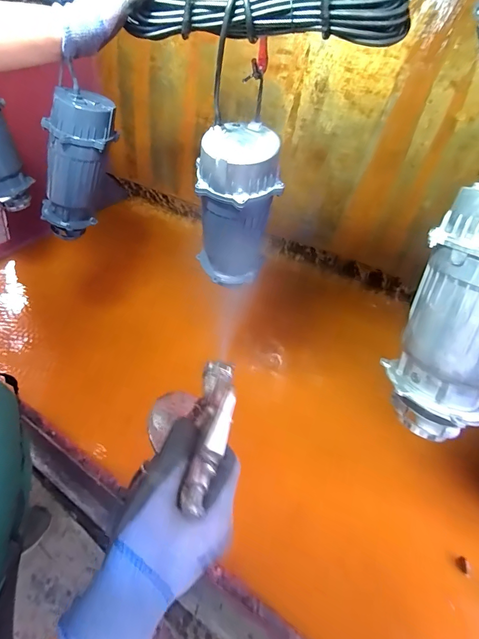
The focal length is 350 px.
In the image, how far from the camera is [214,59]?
108.9 cm

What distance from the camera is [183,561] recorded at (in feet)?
0.976

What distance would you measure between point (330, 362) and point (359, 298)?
1.324ft

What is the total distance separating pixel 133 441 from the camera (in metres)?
1.164

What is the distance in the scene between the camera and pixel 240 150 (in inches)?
21.16

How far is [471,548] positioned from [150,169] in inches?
64.41

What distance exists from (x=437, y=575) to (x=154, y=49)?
1.759 meters

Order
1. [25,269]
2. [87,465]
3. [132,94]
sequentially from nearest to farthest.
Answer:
1. [87,465]
2. [132,94]
3. [25,269]

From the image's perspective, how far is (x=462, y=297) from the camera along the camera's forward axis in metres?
0.538

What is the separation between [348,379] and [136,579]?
3.773 feet

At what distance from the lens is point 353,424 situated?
127.6cm

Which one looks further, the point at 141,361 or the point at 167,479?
the point at 141,361

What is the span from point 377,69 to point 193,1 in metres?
0.856

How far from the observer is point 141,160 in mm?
1532

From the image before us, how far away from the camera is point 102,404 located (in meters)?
1.216

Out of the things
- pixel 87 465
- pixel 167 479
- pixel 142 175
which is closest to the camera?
pixel 167 479

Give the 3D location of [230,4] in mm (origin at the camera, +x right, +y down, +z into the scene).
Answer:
(-10, -404, 375)

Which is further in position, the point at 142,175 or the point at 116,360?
the point at 142,175

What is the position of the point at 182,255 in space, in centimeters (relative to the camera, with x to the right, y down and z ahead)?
(-30.6, -35.5, 174.8)

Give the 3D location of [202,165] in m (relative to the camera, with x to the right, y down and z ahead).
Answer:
(-0.068, -0.277, 0.571)

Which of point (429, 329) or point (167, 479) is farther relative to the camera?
point (429, 329)

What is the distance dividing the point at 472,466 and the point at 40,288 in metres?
1.563

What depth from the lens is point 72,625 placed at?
27.0 cm
